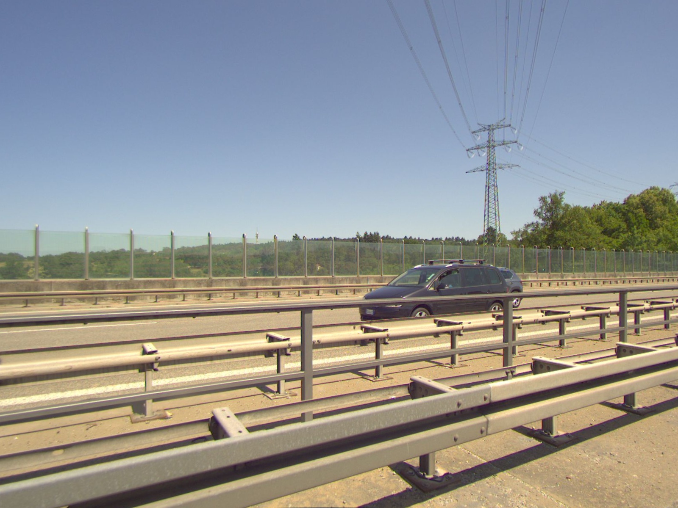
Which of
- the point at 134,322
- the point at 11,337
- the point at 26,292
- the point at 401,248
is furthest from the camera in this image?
the point at 401,248

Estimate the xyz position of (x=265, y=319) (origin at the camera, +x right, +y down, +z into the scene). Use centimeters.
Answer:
(-214, 185, 1216)

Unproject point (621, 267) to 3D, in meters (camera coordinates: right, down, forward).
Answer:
(31.75, 1.47, 47.72)

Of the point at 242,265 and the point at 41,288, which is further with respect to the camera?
the point at 242,265

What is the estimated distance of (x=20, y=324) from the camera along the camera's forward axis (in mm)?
11547

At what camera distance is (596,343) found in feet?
23.7

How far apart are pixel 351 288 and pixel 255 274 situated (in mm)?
6817

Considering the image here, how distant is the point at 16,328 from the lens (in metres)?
10.7

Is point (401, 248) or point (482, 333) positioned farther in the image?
point (401, 248)

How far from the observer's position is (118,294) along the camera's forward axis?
20.7m

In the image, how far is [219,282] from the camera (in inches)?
922

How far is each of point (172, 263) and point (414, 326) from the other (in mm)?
19499

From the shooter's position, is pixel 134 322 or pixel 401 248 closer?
pixel 134 322

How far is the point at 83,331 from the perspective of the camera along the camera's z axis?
9937 millimetres

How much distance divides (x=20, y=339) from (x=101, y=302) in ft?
36.3

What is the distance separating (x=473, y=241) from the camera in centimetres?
3510

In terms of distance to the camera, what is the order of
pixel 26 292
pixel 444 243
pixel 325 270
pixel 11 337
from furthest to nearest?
pixel 444 243 > pixel 325 270 > pixel 26 292 > pixel 11 337

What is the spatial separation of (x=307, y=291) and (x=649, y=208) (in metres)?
80.4

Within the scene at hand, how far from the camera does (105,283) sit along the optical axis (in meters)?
20.4

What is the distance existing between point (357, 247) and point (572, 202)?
64583 millimetres

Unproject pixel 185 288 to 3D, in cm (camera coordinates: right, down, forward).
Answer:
(-792, 171, 2131)

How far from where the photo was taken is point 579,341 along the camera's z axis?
24.6 ft

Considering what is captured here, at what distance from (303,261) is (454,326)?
20.9 m
